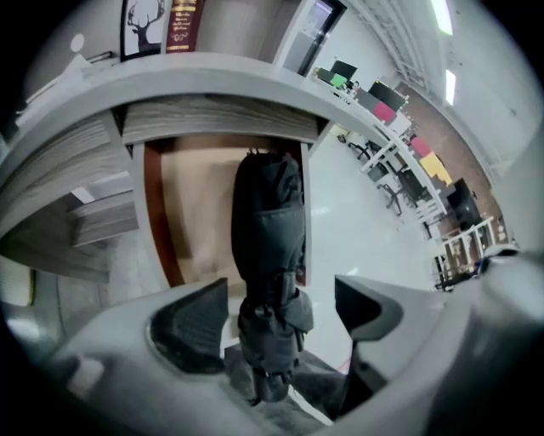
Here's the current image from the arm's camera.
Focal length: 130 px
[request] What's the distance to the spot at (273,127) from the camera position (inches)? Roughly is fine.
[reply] 5 inches
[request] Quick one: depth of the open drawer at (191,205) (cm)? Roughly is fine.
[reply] 15 centimetres
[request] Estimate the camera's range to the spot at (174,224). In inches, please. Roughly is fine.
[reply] 5 inches
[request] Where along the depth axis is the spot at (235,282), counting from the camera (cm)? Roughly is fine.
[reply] 18 centimetres
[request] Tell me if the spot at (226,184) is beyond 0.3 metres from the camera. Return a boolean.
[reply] false
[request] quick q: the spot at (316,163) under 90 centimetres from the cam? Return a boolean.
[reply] false
